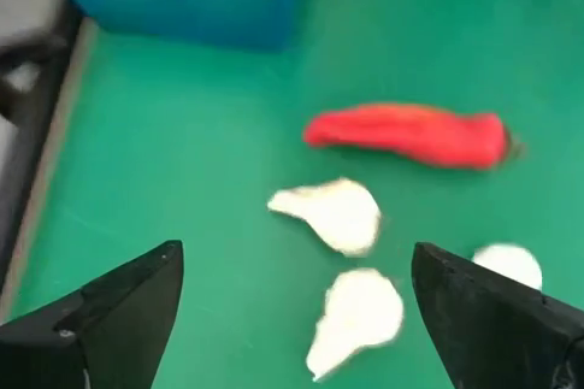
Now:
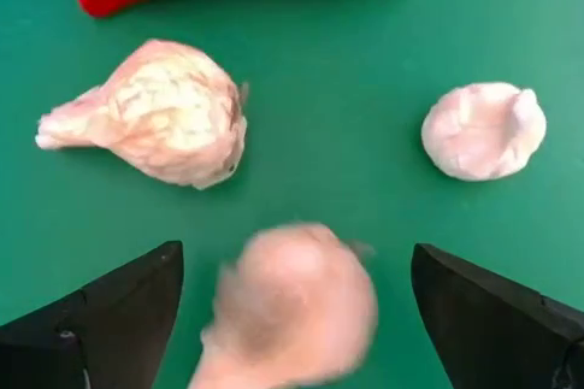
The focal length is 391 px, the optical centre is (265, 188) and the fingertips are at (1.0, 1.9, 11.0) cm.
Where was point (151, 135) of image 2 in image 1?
[335, 226]
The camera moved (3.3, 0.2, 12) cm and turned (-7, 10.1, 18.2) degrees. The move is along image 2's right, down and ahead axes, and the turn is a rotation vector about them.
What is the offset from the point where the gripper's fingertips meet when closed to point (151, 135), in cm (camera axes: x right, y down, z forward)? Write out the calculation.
Same point in image 1: (335, 226)
Lens distortion: small
Corrected for the turn = (335, 226) rotated by (7, -10.1, -18.2) degrees = (267, 166)
Shift in x = 267 - 151 = 116 px
Pixels from centre = 267 - 265 = 2 px
Depth = (focal length * move right - pixels from centre * move ahead) / shift = (391 * 3.3 - 2 * 12) / 116 = (1290.3 - 24) / 116 = 1266.3 / 116 = 10.9 cm
Right of the camera = (x - centre x) * depth / focal length = (151 - 265) * 10.9 / 391 = -3.2 cm
Down from the camera = (y - centre y) * depth / focal length = (135 - 188) * 10.9 / 391 = -1.5 cm
Offset = (right, down, depth) - fingertips = (-3.2, -1.5, 10.9) - (1.0, 1.9, 11.0) = (-4.2, -3.4, -0.1) cm
If I closed now, would that point be between the fingertips? no
